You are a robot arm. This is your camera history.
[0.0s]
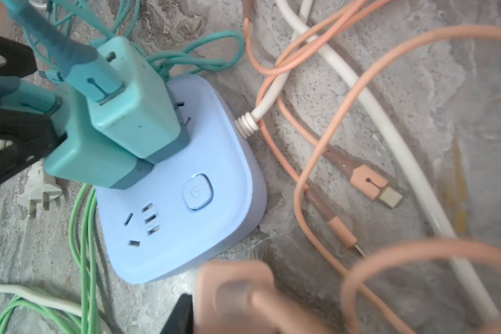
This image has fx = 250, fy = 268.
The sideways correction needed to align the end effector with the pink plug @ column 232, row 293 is 0.4 cm to the right.
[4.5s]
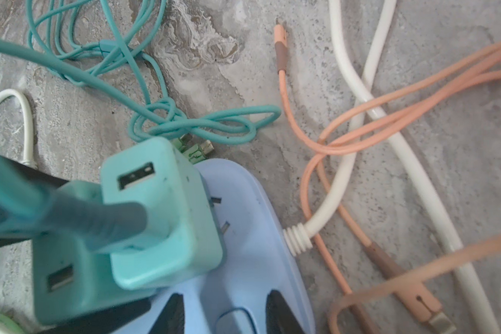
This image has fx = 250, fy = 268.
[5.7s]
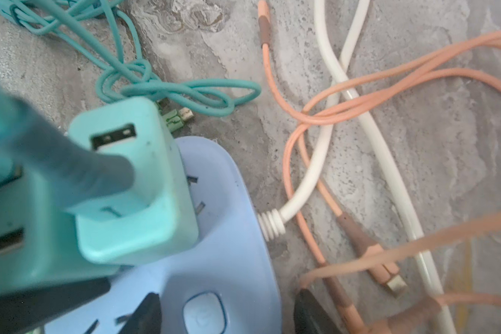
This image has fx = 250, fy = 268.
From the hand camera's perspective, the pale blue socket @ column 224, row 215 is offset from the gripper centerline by 2.2 cm up.
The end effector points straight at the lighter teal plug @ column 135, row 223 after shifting 2.1 cm to the left and 4.8 cm up.
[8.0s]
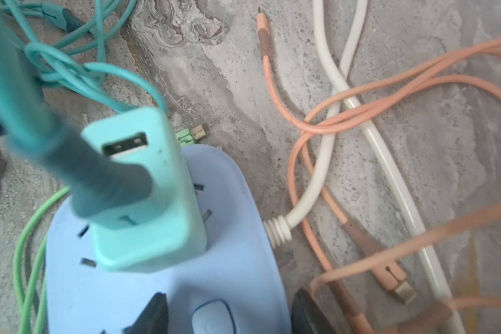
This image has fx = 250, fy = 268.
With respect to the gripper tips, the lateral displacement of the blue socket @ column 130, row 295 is 3.7 cm to the left.
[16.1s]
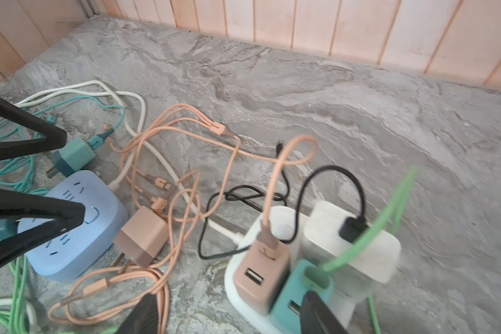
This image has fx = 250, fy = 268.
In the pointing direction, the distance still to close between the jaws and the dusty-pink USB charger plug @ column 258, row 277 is 5.5 cm.
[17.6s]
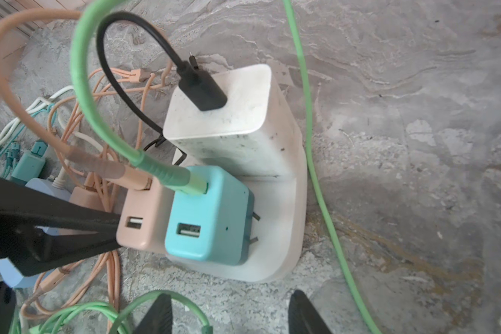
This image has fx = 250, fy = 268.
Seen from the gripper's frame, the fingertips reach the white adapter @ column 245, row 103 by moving 1.0 cm to the right, 6.1 cm up and 4.2 cm forward.
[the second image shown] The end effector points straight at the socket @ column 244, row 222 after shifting 1.0 cm to the right and 1.6 cm up.
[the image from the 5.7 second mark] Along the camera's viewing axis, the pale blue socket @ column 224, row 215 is 10.5 cm out.
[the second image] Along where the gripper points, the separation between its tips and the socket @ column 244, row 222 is 2.5 cm.
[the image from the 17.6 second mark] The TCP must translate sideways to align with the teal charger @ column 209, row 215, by 0.5 cm to the left.
